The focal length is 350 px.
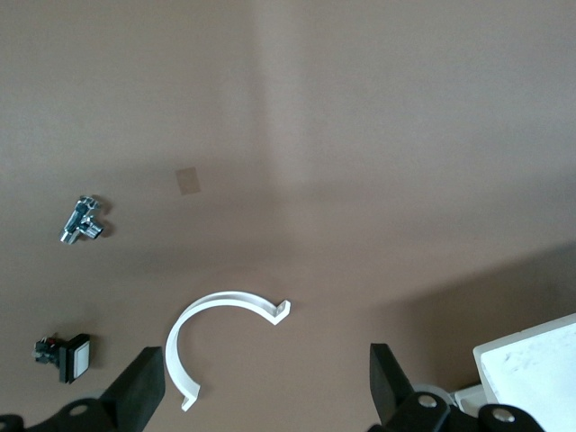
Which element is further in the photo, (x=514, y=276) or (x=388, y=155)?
(x=514, y=276)

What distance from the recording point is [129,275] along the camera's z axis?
427mm

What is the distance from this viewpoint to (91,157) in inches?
15.49

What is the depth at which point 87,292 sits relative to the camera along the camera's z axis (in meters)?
0.430

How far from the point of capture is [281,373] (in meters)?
0.463

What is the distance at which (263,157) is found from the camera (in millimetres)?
398

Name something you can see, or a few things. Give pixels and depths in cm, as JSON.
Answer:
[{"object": "curved strip", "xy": [175, 352], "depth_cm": 44.7}, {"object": "white-capped switch", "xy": [63, 355], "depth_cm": 41.8}]

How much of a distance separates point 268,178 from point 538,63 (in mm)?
326

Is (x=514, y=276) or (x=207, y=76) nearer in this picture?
(x=207, y=76)

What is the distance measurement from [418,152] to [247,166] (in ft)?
0.648

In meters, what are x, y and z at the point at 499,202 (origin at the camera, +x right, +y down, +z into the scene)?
(0.252, -0.020, 0.417)

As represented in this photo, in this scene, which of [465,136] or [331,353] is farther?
[331,353]

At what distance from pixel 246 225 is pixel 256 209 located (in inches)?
0.93

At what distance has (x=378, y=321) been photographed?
44.9 centimetres

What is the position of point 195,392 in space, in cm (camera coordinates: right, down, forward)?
(-12.4, 22.6, 45.3)

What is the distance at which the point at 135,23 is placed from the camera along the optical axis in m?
0.363

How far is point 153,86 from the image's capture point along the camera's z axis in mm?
378

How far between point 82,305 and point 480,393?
530 mm
